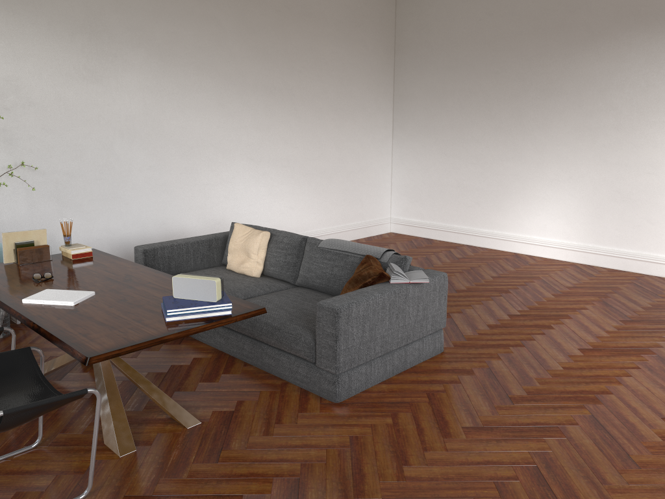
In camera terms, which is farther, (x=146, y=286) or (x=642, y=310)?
(x=642, y=310)

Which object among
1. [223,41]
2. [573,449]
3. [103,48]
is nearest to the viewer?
[573,449]

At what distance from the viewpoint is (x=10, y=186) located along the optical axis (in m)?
5.35

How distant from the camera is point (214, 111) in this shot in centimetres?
677

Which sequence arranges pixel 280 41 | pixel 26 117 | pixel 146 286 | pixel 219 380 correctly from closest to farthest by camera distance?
1. pixel 146 286
2. pixel 219 380
3. pixel 26 117
4. pixel 280 41

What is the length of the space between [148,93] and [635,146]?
557 centimetres

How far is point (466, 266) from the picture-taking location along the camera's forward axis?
7.24 meters

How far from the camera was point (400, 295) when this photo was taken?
4.01 metres

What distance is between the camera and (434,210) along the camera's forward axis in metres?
8.87

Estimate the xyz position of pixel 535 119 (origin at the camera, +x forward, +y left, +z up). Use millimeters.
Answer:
(7528, -2653, 1858)

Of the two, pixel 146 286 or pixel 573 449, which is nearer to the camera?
pixel 573 449

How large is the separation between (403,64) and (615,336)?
5535 mm

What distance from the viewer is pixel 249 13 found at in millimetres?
6900

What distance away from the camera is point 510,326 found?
5.11 m

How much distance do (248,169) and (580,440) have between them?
5172 mm

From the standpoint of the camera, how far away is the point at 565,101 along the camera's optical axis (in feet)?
23.7

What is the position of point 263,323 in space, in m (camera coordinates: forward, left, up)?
(4.14, 0.49, -0.44)

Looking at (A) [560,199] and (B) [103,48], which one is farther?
(A) [560,199]

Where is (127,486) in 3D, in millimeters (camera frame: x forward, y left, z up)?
(2864, 1019, -1115)

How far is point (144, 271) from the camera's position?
3991 mm

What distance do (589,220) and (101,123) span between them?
5830 mm

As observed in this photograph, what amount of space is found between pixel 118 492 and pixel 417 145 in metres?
7.13

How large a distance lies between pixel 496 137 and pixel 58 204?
559 centimetres
